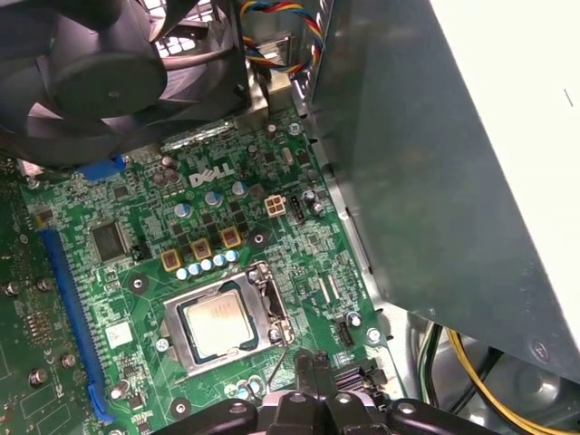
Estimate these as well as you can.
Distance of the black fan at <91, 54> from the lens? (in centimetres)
roughly 10.5 centimetres
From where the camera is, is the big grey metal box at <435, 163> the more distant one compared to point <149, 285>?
no
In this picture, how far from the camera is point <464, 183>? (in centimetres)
roughly 9.3 centimetres
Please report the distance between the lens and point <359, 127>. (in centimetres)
roughly 15.5 centimetres
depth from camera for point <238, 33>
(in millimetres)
roughly 115 millimetres
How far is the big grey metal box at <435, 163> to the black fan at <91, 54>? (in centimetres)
roughly 10.6 centimetres
